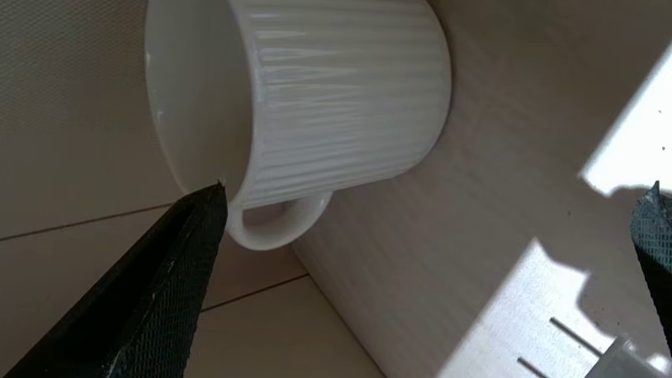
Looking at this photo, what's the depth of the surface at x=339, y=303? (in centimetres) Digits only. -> 31.9
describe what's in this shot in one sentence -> A white ribbed mug sits on a light surface near a tiled wall, with dark gripper fingers at the left and right edges and bright patches of light on the right.
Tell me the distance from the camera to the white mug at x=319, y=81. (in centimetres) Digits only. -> 18.3
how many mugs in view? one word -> One
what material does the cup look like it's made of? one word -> Ceramic
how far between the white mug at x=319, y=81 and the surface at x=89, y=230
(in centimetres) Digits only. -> 14.6
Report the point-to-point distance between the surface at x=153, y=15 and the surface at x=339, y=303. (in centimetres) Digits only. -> 18.6
